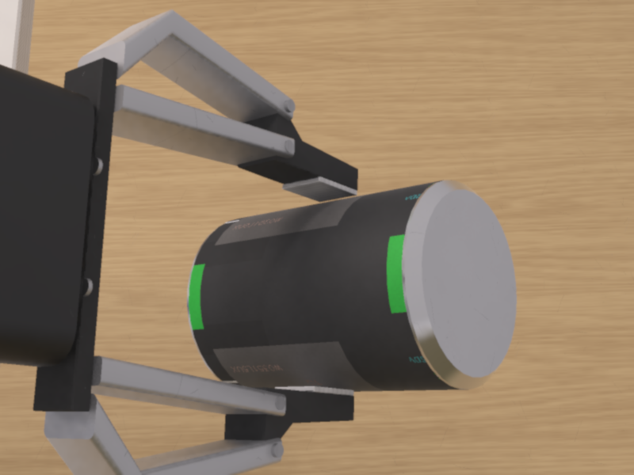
the can at <357, 294> to the surface at <156, 343> straight line ... 111 centimetres.
estimated depth of the can at <357, 294> ... 30 centimetres.
the surface at <156, 343> range from camera ... 137 centimetres.
depth of the surface at <392, 359> ... 30 centimetres.
the surface at <406, 267> depth estimate ... 29 centimetres.
the surface at <606, 463> camera range ... 131 centimetres.
depth to the surface at <210, 267> ... 35 centimetres.
